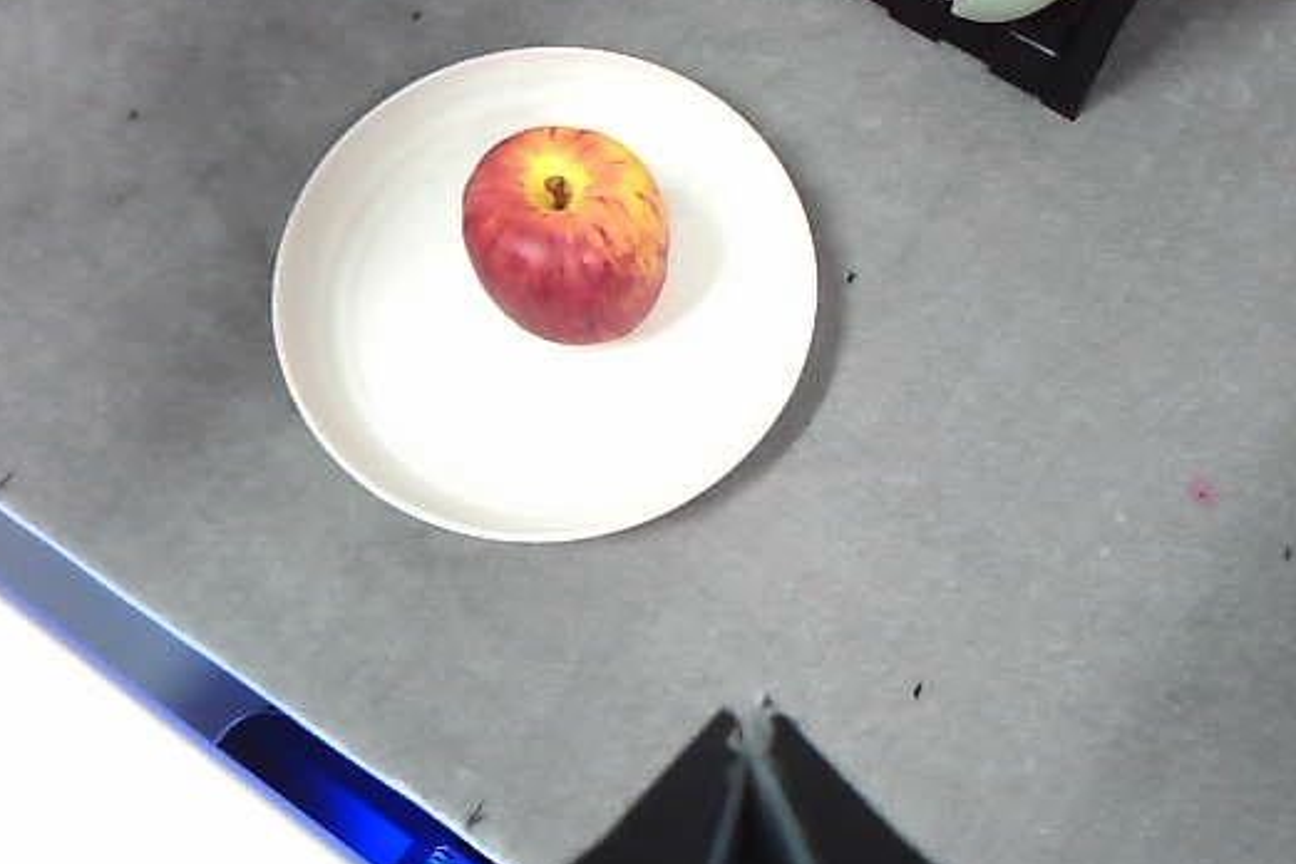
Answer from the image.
Operator: Suppose you set the apple and the plate at (448, 425) one over the other. Which one could be fully concealed beneath the other, the apple or the plate at (448, 425)?
Robot: the apple
Operator: In a smallest-to-largest lineup, would putting the plate at (448, 425) before the apple be a mistake?
Robot: yes
